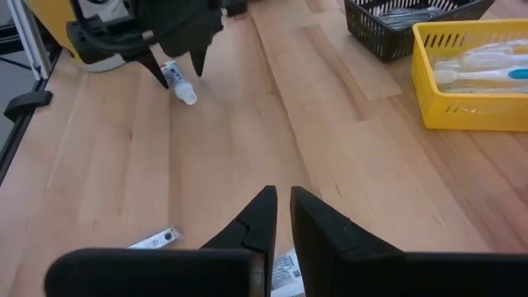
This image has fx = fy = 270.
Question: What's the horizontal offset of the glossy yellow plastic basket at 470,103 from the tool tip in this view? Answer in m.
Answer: 0.166 m right

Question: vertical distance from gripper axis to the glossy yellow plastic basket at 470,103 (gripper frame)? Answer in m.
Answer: 0.014 m up

